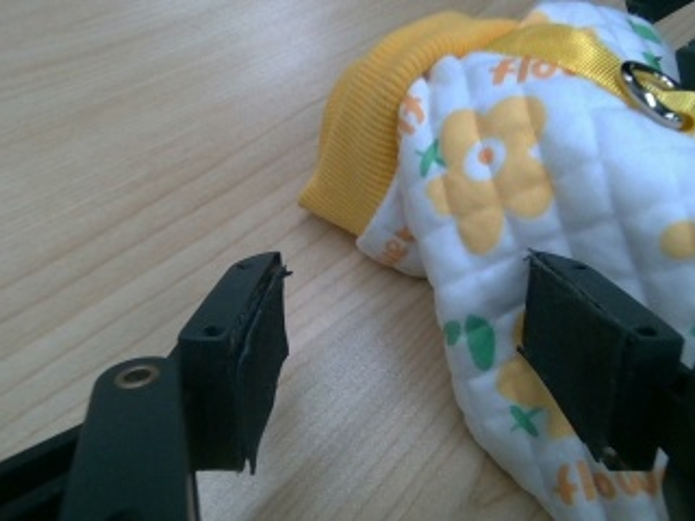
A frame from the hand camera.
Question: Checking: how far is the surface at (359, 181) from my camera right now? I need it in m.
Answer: ~0.129 meters

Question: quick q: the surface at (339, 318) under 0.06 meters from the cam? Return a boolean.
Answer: False

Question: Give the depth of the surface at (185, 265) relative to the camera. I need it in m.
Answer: ~0.147 meters

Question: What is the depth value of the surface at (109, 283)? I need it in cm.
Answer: ~14.3 centimeters

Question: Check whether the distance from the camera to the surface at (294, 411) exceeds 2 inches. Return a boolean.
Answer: True

